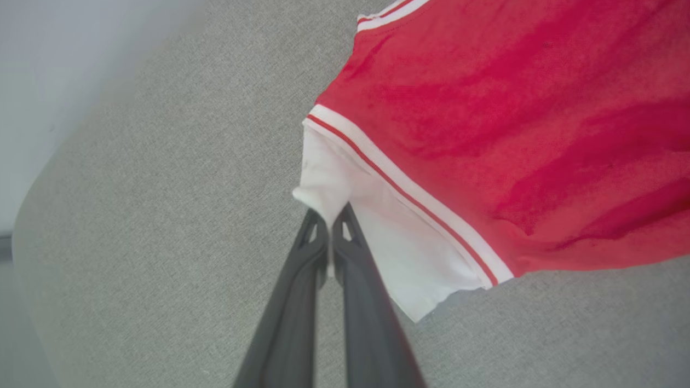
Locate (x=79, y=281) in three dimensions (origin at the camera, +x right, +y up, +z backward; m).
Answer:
(-0.255, -0.084, -0.246)

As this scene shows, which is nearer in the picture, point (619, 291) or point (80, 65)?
point (619, 291)

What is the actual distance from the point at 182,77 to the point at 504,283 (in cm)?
31.0

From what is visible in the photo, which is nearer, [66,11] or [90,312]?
[90,312]

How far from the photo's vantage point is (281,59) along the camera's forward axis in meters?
0.214

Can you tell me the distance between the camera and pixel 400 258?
0.170m

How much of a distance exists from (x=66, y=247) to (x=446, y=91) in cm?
37.7

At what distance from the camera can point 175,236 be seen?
0.726 feet

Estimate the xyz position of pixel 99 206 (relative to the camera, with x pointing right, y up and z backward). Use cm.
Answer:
(-23.1, -1.2, -24.4)

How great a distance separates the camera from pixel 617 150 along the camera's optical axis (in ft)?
0.535

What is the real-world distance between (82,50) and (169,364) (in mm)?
416

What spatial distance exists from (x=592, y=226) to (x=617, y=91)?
0.295ft

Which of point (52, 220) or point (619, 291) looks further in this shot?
point (52, 220)

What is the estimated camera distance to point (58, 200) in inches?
10.36

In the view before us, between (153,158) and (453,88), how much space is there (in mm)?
255

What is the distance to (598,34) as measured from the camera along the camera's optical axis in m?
0.170

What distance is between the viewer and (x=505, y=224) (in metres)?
0.167

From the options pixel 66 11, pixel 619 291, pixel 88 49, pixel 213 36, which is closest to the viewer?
pixel 619 291

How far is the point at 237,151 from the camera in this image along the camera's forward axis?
0.215 meters

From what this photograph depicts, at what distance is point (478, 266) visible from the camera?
0.166 m

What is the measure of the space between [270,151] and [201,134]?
67 mm

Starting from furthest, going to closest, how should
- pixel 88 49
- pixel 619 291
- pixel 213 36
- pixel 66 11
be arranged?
pixel 88 49 → pixel 66 11 → pixel 213 36 → pixel 619 291

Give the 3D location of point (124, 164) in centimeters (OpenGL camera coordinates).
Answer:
(-20.6, 2.7, -24.2)
